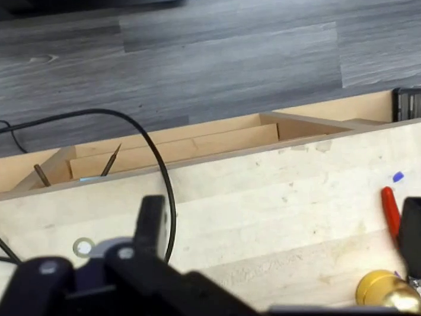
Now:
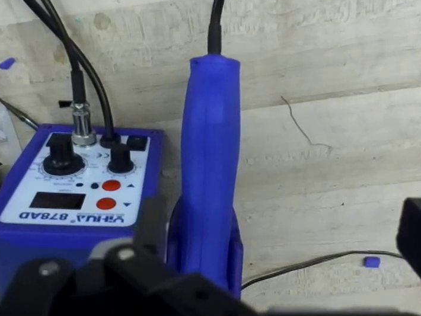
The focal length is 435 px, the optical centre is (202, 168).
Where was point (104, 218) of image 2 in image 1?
out of view
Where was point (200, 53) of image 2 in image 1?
hidden
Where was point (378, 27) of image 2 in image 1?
[245, 288]
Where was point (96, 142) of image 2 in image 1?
out of view
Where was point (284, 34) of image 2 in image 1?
hidden
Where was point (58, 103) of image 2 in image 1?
out of view
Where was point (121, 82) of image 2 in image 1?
out of view
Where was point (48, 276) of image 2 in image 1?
on the gripper
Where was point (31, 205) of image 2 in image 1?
out of view
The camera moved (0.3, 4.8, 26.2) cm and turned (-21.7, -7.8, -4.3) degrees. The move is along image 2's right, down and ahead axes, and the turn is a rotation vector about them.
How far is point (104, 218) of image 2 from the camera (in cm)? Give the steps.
Match in image 1: out of view, so can't triangulate
Depth ≈ 26.1 cm
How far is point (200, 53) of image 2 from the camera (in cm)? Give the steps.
Match in image 1: hidden, so can't triangulate
Depth ≈ 33.1 cm
